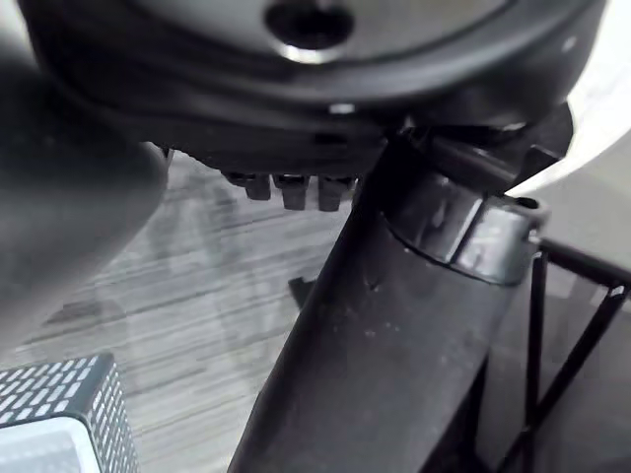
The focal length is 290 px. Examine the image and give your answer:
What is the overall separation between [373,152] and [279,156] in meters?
0.021

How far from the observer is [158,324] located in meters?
0.713

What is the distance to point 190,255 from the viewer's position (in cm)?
66.1

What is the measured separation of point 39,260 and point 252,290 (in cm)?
65.8

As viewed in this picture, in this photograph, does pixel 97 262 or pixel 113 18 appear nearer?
pixel 113 18

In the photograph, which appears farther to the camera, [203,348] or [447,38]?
[203,348]

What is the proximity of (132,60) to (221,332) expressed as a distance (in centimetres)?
80.9

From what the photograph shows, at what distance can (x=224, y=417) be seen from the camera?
915mm

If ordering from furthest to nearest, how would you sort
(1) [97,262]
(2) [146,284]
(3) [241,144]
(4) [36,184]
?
(2) [146,284] > (1) [97,262] > (4) [36,184] > (3) [241,144]

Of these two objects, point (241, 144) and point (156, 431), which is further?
point (156, 431)

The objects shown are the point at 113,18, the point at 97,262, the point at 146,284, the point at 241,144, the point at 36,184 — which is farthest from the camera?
the point at 146,284

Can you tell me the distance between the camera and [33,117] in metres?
0.080

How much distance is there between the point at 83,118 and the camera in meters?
0.095

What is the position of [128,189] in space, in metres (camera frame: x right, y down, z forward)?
(-0.083, -0.026, 0.123)

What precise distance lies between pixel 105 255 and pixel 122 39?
125 mm

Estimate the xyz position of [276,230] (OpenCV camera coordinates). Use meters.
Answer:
(-0.121, -0.053, 0.691)

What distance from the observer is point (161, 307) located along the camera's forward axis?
0.695 metres

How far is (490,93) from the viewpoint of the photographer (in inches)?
1.74

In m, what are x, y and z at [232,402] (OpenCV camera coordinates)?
(-0.289, 0.452, 0.893)

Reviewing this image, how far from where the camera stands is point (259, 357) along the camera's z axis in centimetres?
84.5

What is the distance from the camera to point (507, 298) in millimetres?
55

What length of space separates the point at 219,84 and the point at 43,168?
0.081 meters

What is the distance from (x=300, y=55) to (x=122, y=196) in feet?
0.373
